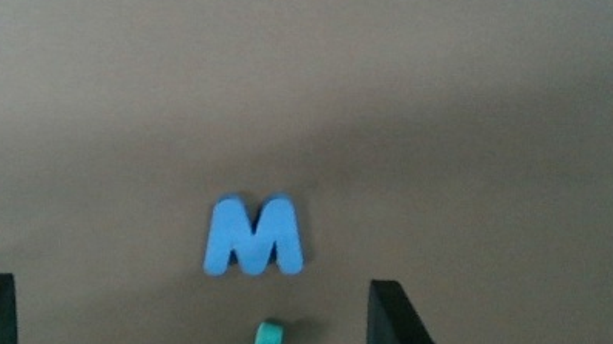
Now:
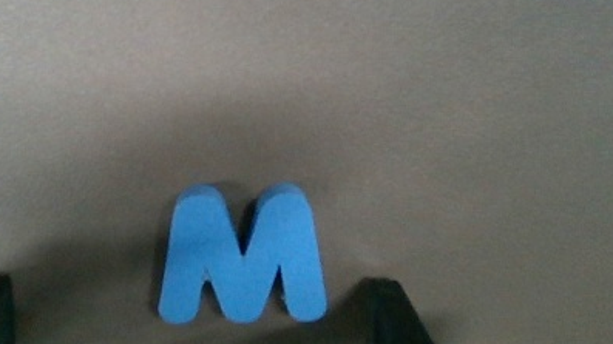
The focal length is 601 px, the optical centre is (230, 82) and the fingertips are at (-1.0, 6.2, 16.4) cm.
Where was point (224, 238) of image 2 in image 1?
[243, 223]
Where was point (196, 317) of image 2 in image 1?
[226, 271]
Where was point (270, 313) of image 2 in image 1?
[269, 270]
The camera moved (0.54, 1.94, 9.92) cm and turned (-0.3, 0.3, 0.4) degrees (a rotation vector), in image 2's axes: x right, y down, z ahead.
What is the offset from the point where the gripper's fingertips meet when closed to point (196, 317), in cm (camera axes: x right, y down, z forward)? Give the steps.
Same point in image 1: (226, 271)
Lens distortion: small
Corrected for the turn = (226, 271) rotated by (0.3, -0.3, -0.4) degrees = (224, 268)
Disparity in y = 268 - 317 = -49 px
Pixels from centre = 268 - 82 = 186 px
Depth = (focal length * move down - pixels from centre * move ahead) / disparity = (601 * 1.94 - 186 * 9.92) / (-49) = (1165.94 - 1845.12) / (-49) = -679.18 / (-49) = 13.9 cm
Right of the camera = (x - centre x) * depth / focal length = (196 - 230) * 13.9 / 601 = -0.8 cm
Down from the camera = (y - centre y) * depth / focal length = (317 - 82) * 13.9 / 601 = 5.4 cm
Offset = (right, down, depth) - fingertips = (-0.8, 5.4, 13.9) - (-1.0, 6.2, 16.4) = (0.2, -0.8, -2.5) cm
Between the fingers? yes
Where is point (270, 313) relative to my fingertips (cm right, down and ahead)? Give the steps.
Same point in image 1: (269, 270)
Lens distortion: small
Corrected for the turn = (269, 270) rotated by (0.3, -0.3, -0.4) degrees = (267, 266)
Disparity in y = 266 - 313 = -47 px
Pixels from centre = 266 - 82 = 184 px
Depth = (focal length * move down - pixels from centre * move ahead) / disparity = (601 * 1.94 - 184 * 9.92) / (-47) = (1165.94 - 1825.28) / (-47) = -659.34 / (-47) = 14.0 cm
Right of the camera = (x - centre x) * depth / focal length = (270 - 230) * 14.0 / 601 = 0.9 cm
Down from the camera = (y - centre y) * depth / focal length = (313 - 82) * 14.0 / 601 = 5.4 cm
Offset = (right, down, depth) - fingertips = (0.9, 5.4, 14.0) - (-1.0, 6.2, 16.4) = (1.9, -0.8, -2.4) cm
Between the fingers? maybe
